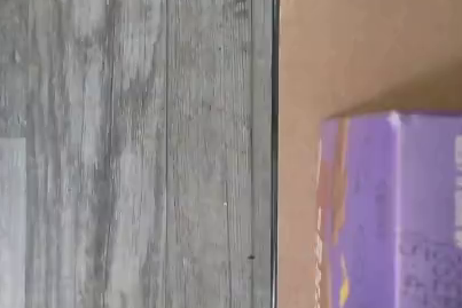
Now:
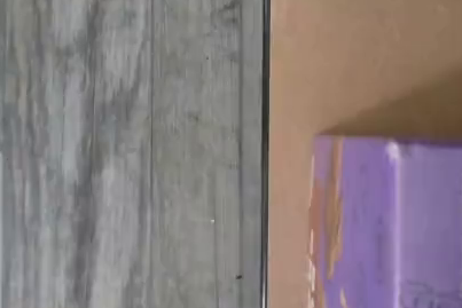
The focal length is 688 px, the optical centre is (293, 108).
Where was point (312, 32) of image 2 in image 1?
[319, 23]
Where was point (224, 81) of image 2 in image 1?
[235, 71]
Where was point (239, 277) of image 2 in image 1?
[250, 257]
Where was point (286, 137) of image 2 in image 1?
[294, 123]
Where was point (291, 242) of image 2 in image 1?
[299, 221]
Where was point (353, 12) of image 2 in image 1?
[358, 3]
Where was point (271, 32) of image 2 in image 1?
[279, 23]
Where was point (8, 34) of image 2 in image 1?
[31, 26]
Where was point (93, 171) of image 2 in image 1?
[111, 156]
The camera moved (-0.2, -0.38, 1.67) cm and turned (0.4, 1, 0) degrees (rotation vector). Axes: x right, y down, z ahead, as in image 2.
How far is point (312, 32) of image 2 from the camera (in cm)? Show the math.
Same point in image 1: (319, 23)
Lens distortion: small
Corrected for the turn = (319, 23) rotated by (-0.4, -1, 0) degrees = (307, 28)
Parallax in x = 307 - 312 = -5 px, too small to triangulate
Depth by eye ~ 30.2 cm
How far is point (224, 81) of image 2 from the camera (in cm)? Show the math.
Same point in image 1: (235, 71)
Lens distortion: small
Corrected for the turn = (235, 71) rotated by (-0.4, -1, 0) degrees = (223, 76)
Parallax in y = 76 - 81 = -5 px, too small to triangulate
Depth by eye ~ 36.8 cm
